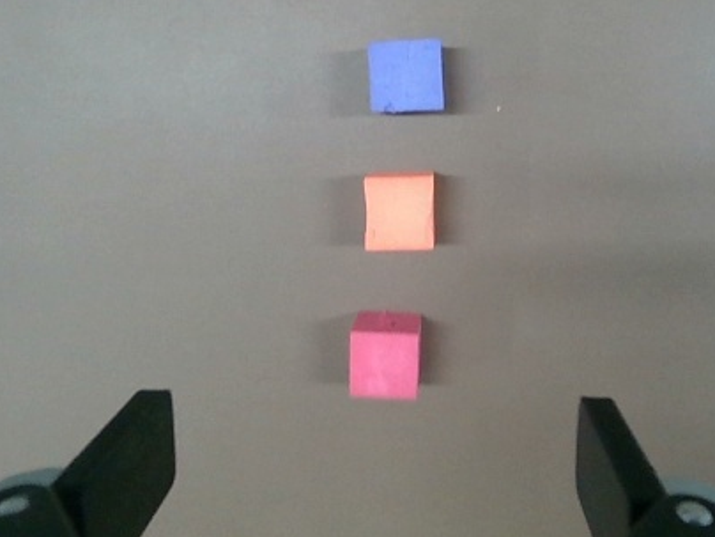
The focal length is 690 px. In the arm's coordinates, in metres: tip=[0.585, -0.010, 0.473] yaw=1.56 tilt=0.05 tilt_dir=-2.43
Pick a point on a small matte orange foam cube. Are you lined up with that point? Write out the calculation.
Small matte orange foam cube: at (400, 199)
Spot straight below the gripper: (424, 223)
Error right in the image ≈ -0.019 m
Error up in the image ≈ 0.021 m
Image right, in the arm's axes = (cos(yaw), sin(yaw)) = (cos(1.56), sin(1.56)) = (0.011, 1.000)
Image up, in the arm's axes = (-sin(yaw), cos(yaw)) = (-1.000, 0.011)
Move = error right × image right + error up × image up = -0.019 × (0.011, 1.000) + 0.021 × (-1.000, 0.011) = (-0.021, -0.019) m
Goal = tip + move = (0.585, -0.010) + (-0.021, -0.019) = (0.564, -0.029) m
Distance to move = √((-0.021)² + (-0.019)²) = 0.028 m
Lined up (within 0.02 m)? 0.028 ≥ 0.02, so no
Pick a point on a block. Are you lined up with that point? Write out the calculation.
Block: at (384, 335)
Spot straight below the gripper: (424, 223)
Error right in the image ≈ -0.037 m
Error up in the image ≈ -0.098 m
Image right, in the arm's axes = (cos(yaw), sin(yaw)) = (cos(1.56), sin(1.56)) = (0.011, 1.000)
Image up, in the arm's axes = (-sin(yaw), cos(yaw)) = (-1.000, 0.011)
Move = error right × image right + error up × image up = -0.037 × (0.011, 1.000) + (-0.098) × (-1.000, 0.011) = (0.098, -0.038) m
Goal = tip + move = (0.585, -0.010) + (0.098, -0.038) = (0.683, -0.048) m
Distance to move = √(0.098² + (-0.038)²) = 0.105 m
Lined up (within 0.02 m)? 0.105 ≥ 0.02, so no
